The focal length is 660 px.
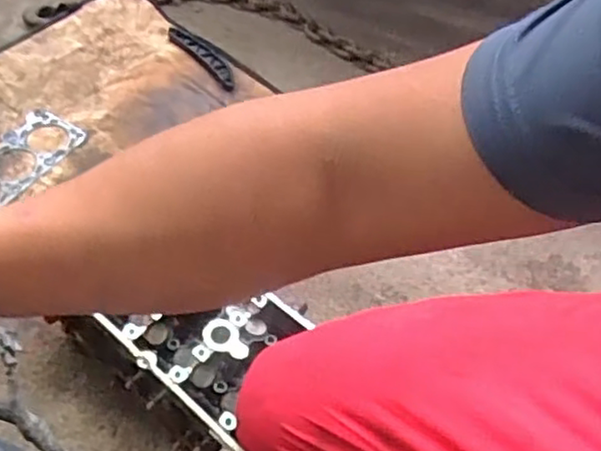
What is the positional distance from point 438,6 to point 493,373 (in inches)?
44.63

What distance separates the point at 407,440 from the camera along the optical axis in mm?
504

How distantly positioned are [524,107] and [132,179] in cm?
17.2

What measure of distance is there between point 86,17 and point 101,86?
0.211 metres

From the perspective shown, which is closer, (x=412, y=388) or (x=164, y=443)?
(x=412, y=388)

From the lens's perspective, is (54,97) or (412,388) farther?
(54,97)

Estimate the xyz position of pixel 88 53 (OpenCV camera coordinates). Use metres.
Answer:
(-0.415, -0.336, 1.254)

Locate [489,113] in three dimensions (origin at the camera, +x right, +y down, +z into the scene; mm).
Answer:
(69, -42, 256)

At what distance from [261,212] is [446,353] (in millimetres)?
283

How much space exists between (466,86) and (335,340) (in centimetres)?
34.1

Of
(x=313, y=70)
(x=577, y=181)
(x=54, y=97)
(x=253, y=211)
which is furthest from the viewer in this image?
(x=313, y=70)

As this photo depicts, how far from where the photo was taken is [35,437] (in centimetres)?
47.5

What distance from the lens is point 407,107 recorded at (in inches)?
10.91

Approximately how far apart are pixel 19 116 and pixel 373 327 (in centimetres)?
83.0

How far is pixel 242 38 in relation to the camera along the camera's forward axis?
134.1cm

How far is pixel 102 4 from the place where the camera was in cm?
132.2

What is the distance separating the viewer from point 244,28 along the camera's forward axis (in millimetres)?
1360

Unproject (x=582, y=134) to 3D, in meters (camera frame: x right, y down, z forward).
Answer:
(0.096, -0.032, 0.242)

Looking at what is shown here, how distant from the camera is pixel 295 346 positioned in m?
0.579

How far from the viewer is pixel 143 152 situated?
319 mm

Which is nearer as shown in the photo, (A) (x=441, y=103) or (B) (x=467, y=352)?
(A) (x=441, y=103)

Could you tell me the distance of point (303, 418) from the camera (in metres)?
0.540

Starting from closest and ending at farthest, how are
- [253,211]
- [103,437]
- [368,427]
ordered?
[253,211] → [368,427] → [103,437]
